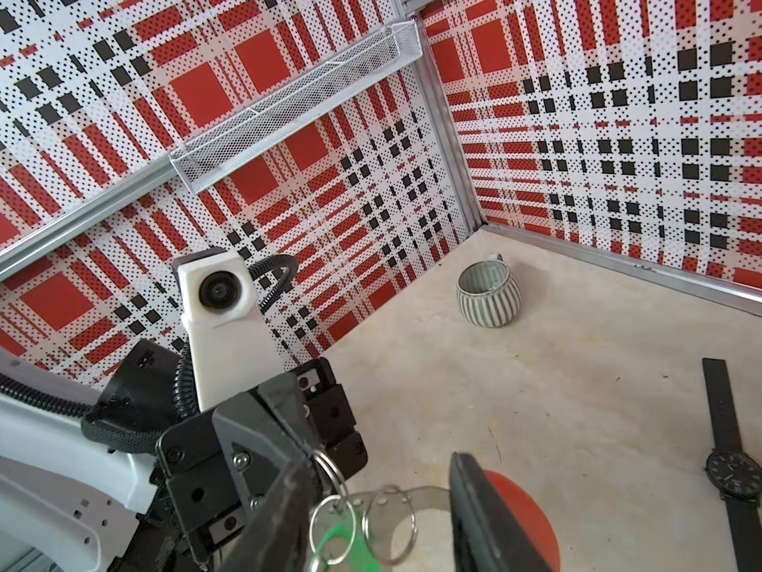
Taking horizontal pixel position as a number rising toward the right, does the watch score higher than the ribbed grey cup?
yes
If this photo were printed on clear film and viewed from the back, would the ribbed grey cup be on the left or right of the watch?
right
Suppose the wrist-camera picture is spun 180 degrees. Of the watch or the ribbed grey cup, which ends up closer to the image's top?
the watch
